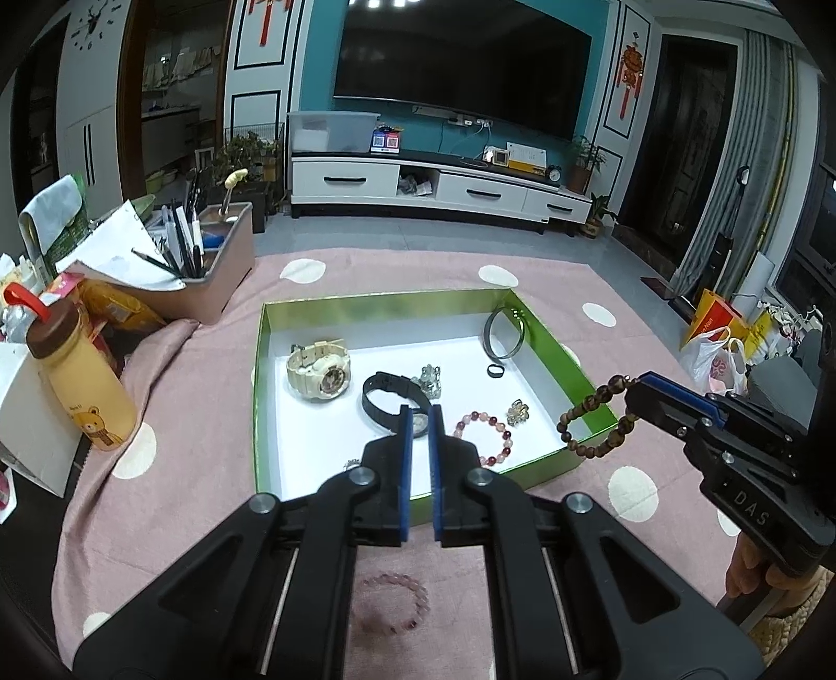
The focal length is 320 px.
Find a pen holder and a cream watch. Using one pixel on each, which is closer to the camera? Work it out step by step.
Pen holder: pixel (209, 272), depth ≈ 31.7 cm
Cream watch: pixel (319, 369), depth ≈ 27.2 cm
Depths: 27.2 < 31.7
Closer to the camera: cream watch
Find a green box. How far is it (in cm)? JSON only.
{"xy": [335, 310], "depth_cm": 31.0}
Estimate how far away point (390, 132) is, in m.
1.58
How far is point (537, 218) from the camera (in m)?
2.00
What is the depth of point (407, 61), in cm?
140.2
